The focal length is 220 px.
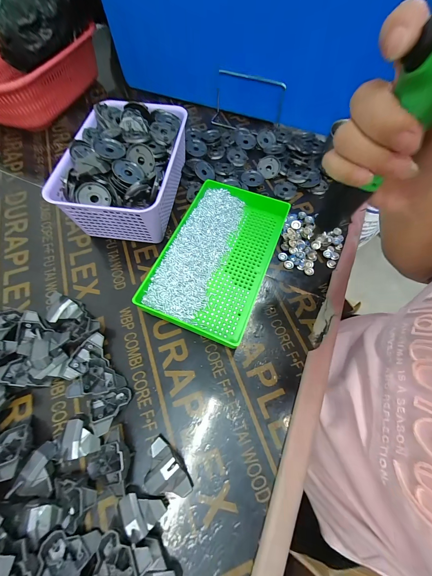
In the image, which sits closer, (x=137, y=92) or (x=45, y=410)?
(x=45, y=410)

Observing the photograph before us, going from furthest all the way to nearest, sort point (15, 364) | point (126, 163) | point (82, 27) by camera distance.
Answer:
point (82, 27)
point (126, 163)
point (15, 364)

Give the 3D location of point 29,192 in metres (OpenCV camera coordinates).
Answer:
(-0.347, -0.178, 0.409)

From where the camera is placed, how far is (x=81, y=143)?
32.9cm

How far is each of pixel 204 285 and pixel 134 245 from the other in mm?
143

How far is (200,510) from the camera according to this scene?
22.8cm

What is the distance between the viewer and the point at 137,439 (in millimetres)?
254

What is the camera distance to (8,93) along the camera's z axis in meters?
0.39

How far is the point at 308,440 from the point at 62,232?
46.8cm

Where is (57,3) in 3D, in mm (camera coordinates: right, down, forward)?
(-309, -555, 428)

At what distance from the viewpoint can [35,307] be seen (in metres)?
0.32

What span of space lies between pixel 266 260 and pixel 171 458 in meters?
0.28

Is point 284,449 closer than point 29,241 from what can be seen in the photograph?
Yes

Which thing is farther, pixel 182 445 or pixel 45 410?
pixel 45 410

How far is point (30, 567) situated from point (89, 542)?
0.151 feet

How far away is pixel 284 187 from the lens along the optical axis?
16.19 inches

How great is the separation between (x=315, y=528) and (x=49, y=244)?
610 millimetres

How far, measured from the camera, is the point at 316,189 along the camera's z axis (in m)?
0.41

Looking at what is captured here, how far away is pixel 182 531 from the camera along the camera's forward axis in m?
0.22

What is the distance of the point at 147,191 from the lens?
308 mm

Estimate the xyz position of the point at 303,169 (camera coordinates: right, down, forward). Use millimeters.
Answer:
(165, -224, 415)

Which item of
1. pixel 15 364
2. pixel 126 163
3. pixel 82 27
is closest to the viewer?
pixel 15 364

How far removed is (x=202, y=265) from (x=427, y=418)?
0.909ft
